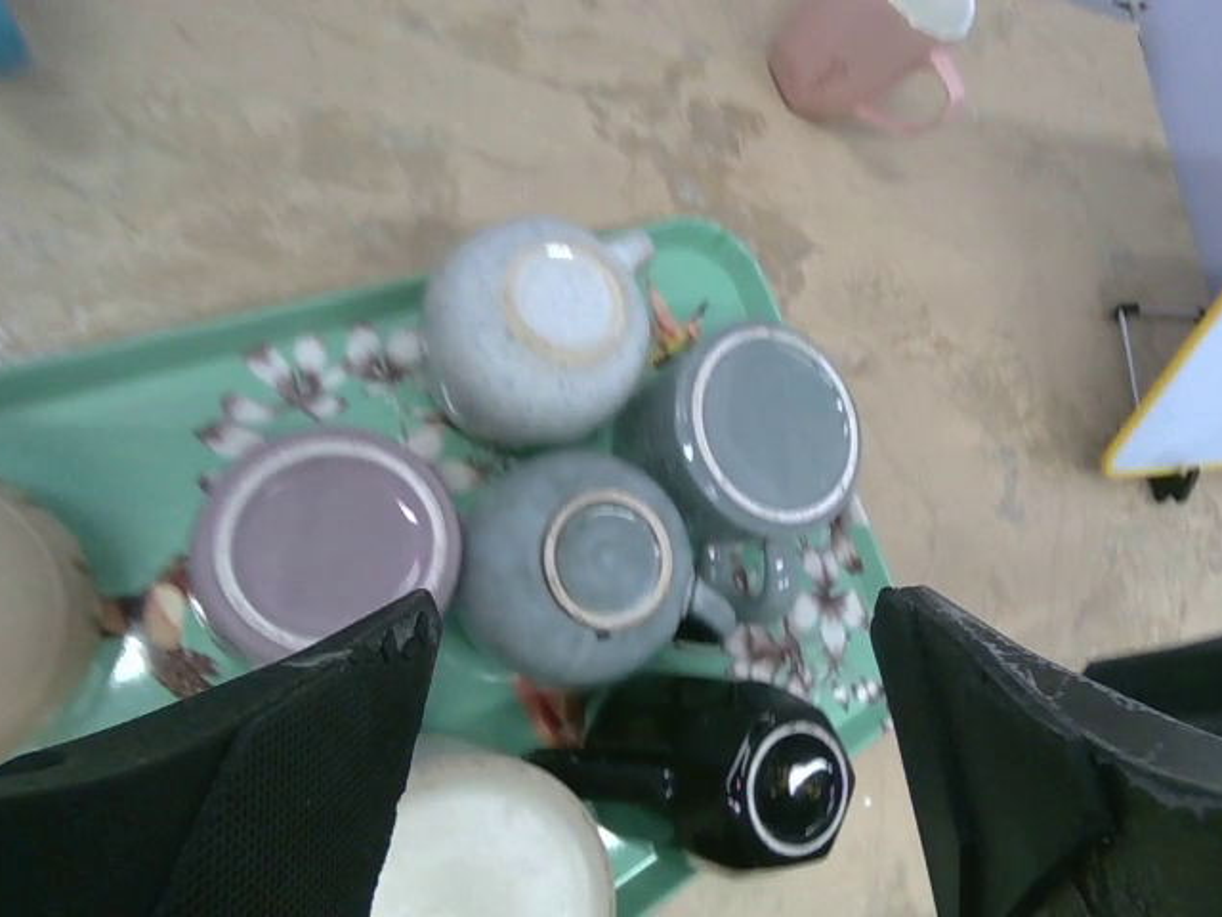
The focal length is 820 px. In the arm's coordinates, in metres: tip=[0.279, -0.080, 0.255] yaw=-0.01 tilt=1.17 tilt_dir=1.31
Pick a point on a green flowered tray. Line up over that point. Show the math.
Green flowered tray: at (111, 428)
Where the gripper would land: (406, 657)
Gap right in the image ~ -0.119 m
Gap up in the image ~ 0.082 m
Image right, in the arm's axes = (cos(yaw), sin(yaw)) = (cos(-0.01), sin(-0.01)) = (1.000, -0.010)
Image up, in the arm's axes = (-sin(yaw), cos(yaw)) = (0.010, 1.000)
Move = gap right * image right + gap up * image up = -0.119 * (1.000, -0.010) + 0.082 * (0.010, 1.000) = (-0.118, 0.083) m
Goal = tip + move = (0.279, -0.080) + (-0.118, 0.083) = (0.161, 0.003) m
Distance to move = sqrt((-0.118)**2 + 0.083**2) = 0.144 m
Already lined up (within 0.02 m)? 0.144 >= 0.02, so no
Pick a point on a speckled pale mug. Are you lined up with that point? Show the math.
Speckled pale mug: at (741, 430)
Where the gripper would land: (406, 657)
Gap right in the image ~ 0.116 m
Gap up in the image ~ 0.097 m
Image right, in the arm's axes = (cos(yaw), sin(yaw)) = (cos(-0.01), sin(-0.01)) = (1.000, -0.010)
Image up, in the arm's axes = (-sin(yaw), cos(yaw)) = (0.010, 1.000)
Move = gap right * image right + gap up * image up = 0.116 * (1.000, -0.010) + 0.097 * (0.010, 1.000) = (0.117, 0.096) m
Goal = tip + move = (0.279, -0.080) + (0.117, 0.096) = (0.396, 0.016) m
Distance to move = sqrt(0.117**2 + 0.096**2) = 0.151 m
Lined up (within 0.02 m)? 0.151 >= 0.02, so no
